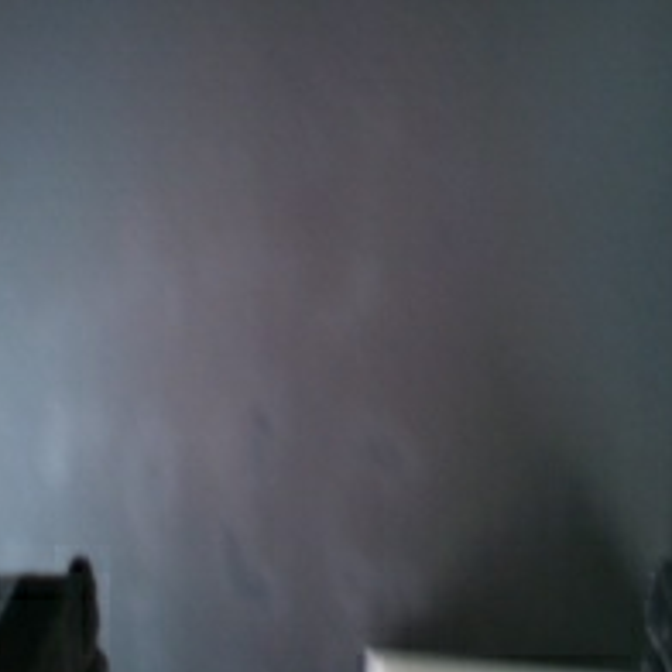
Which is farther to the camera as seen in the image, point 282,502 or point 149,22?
point 282,502

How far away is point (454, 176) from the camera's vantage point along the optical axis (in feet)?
0.56

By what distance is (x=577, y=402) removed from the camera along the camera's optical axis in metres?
0.18

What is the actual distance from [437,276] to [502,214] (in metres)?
0.02

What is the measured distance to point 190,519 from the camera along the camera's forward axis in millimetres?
191

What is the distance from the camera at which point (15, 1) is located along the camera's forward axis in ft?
0.52

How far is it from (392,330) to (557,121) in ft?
0.21

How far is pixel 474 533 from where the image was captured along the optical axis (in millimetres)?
193

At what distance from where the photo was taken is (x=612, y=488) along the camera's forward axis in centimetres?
19.1

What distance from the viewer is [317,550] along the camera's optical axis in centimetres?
19.3

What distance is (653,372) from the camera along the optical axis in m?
0.18

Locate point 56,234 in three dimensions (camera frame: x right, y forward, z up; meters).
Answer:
(-0.089, 0.172, 0.018)

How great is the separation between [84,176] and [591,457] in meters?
0.18

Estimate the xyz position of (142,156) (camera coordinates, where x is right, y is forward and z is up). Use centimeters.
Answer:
(-6.0, 16.8, 3.2)

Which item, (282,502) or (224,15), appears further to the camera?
(282,502)

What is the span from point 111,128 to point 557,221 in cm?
14.1

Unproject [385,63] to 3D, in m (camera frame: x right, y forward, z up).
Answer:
(0.015, 0.165, 0.047)

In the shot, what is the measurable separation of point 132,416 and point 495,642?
0.14m

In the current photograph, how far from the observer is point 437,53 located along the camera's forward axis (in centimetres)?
16.5

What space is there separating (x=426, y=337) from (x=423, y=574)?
50mm
